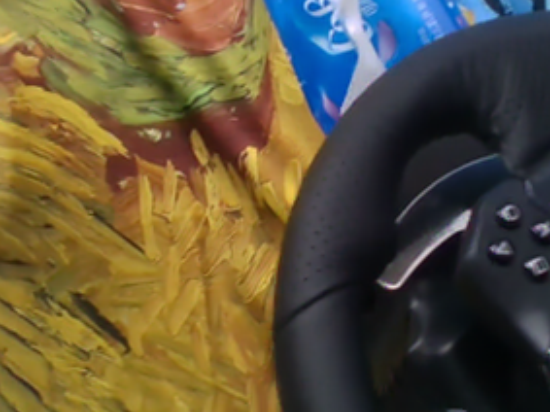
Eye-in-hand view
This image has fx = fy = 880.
1. How much farther off is the spot at pixel (537, 0) than the spot at pixel (494, 57)?
(a) 5.7 inches (b) 3.8 inches
(a)
2. Range to the spot at pixel (156, 63)?
(a) 31.3 inches (b) 22.4 inches (c) 11.4 inches (d) 16.0 inches
(b)
3. Depth to the spot at pixel (288, 43), please.
(a) 19.3 inches (b) 9.9 inches
(a)
4. How far does the spot at pixel (16, 226) lie from the point of view of this shot?
(a) 24.5 inches (b) 37.3 inches (c) 56.9 inches (d) 16.1 inches
(a)
5. I want to know how far the spot at pixel (16, 226) is from the spot at pixel (156, 63).
(a) 10.4 inches (b) 6.1 inches
(b)
6. What is the depth value of the spot at pixel (224, 341)?
(a) 22.0 inches (b) 6.2 inches (c) 11.7 inches (d) 3.3 inches
(a)
